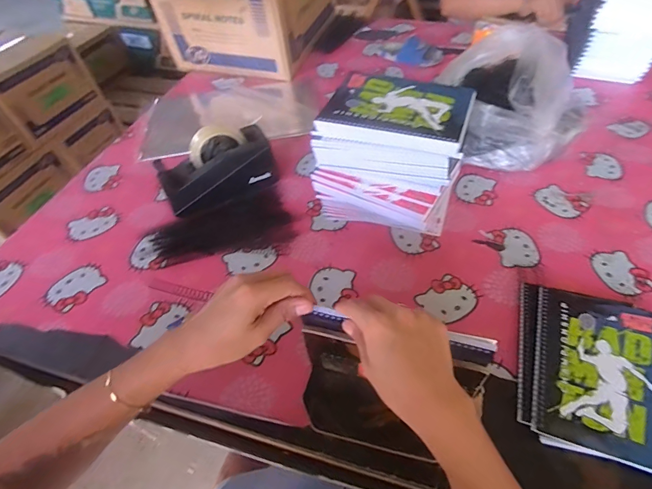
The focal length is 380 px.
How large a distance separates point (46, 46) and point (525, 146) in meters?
2.08

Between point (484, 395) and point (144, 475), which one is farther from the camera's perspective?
point (144, 475)

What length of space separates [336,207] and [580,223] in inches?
16.53

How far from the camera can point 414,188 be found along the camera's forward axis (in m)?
0.55

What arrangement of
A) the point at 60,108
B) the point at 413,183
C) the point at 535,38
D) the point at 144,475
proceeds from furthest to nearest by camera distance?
the point at 60,108 > the point at 144,475 > the point at 535,38 > the point at 413,183

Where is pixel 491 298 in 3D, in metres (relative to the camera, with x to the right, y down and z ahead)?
(0.246, 0.080, 0.544)

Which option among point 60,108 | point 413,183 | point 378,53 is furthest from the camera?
point 60,108

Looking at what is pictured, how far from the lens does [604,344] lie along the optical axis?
0.46m

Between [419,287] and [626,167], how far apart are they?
50.3 centimetres

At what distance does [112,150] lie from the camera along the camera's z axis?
879 millimetres

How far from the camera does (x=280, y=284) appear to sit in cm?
37.1

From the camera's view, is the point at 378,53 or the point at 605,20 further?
the point at 378,53

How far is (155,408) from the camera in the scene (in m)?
0.51

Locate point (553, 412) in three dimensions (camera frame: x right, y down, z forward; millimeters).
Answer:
(264, 194, 424)

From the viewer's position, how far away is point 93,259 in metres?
0.68

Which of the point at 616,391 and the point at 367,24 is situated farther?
the point at 367,24

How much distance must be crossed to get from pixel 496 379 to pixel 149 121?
928 millimetres

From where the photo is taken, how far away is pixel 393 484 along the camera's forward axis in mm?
434

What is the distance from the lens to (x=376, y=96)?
1.804 feet

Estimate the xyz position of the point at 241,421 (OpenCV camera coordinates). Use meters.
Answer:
(-0.104, 0.223, 0.494)

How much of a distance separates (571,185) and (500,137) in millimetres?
167

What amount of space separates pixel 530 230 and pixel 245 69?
83.1 cm

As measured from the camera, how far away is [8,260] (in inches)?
27.46
